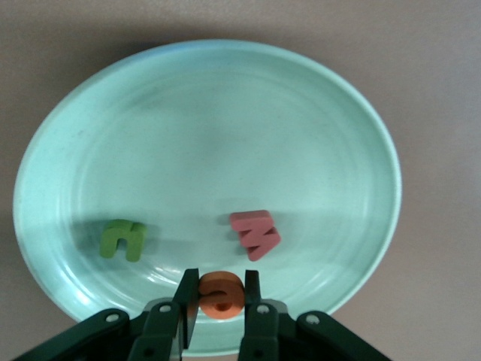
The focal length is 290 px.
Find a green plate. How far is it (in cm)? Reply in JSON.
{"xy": [324, 113], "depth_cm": 14.8}
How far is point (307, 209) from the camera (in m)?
0.181
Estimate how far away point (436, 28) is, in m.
0.146
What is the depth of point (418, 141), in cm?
17.5
